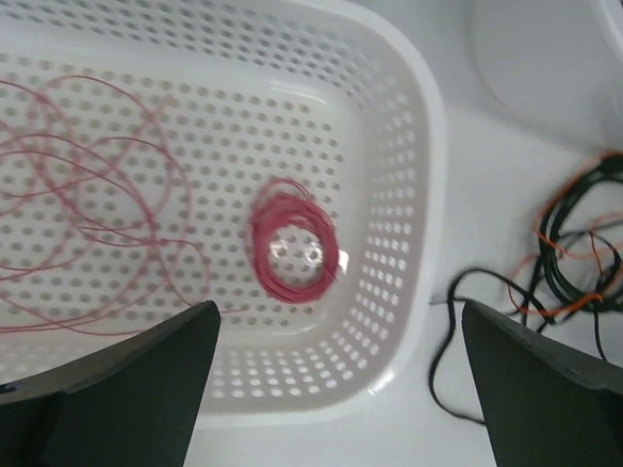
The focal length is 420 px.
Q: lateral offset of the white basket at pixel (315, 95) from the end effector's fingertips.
For the white basket at pixel (315, 95): 1.1 centimeters to the left.
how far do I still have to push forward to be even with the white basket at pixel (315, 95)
20.9 centimeters from the fingertips.
